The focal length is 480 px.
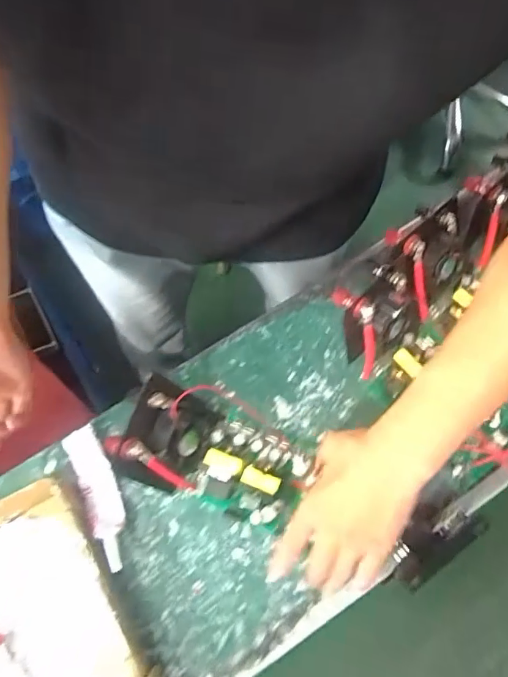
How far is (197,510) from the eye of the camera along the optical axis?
48.3 centimetres

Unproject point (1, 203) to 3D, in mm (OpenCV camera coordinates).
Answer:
(-201, -107, 382)

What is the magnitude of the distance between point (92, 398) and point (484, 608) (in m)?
0.826

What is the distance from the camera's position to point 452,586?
48.2 cm

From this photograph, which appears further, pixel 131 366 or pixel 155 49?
pixel 131 366

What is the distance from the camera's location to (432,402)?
327mm

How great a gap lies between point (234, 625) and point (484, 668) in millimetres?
230

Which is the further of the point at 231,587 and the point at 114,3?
the point at 231,587

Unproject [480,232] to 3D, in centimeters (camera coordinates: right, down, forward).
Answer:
(25.3, -11.8, 53.6)

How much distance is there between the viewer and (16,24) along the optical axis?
23.6 cm

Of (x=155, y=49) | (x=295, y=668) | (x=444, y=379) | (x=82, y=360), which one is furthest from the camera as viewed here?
(x=82, y=360)

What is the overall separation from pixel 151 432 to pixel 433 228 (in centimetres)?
35.7

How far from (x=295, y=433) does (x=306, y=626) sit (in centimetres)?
17.6

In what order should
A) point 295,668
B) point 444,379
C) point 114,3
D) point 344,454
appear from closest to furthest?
point 114,3, point 444,379, point 344,454, point 295,668

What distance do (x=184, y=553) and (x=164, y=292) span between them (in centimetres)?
38.0

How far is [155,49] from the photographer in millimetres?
257

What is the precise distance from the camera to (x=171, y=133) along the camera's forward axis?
33.3 centimetres

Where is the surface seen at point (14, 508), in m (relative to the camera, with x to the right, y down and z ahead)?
(-0.236, 0.168, 0.475)

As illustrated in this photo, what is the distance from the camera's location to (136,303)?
0.698 meters

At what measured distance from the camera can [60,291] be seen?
39.36 inches

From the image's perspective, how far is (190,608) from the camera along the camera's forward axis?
449 millimetres

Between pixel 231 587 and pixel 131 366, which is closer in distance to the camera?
pixel 231 587

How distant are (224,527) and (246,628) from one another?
0.291 feet
